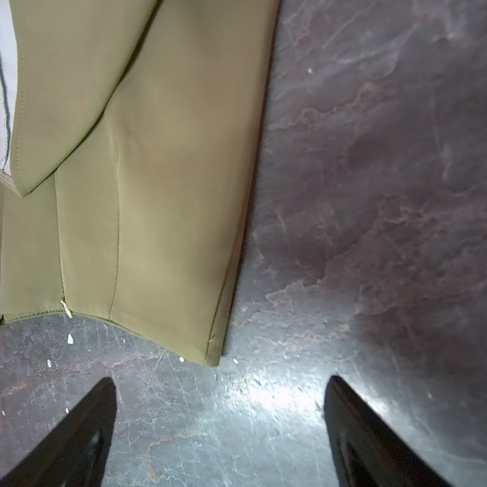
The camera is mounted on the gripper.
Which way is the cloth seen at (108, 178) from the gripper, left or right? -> Looks like left.
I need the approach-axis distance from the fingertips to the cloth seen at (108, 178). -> 11.9 centimetres more.
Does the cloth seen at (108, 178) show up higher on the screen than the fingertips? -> Yes.
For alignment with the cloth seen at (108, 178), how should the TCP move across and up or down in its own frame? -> The gripper should go 6.9 centimetres to the left and 3.8 centimetres up.
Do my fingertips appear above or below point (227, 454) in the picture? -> The fingertips appear above point (227, 454) in the picture.
